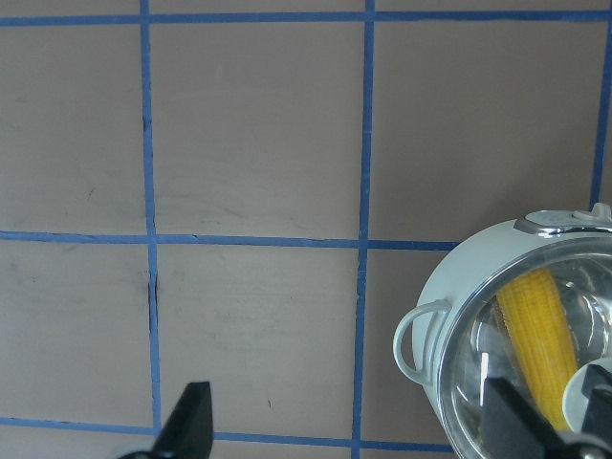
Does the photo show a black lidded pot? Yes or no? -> no
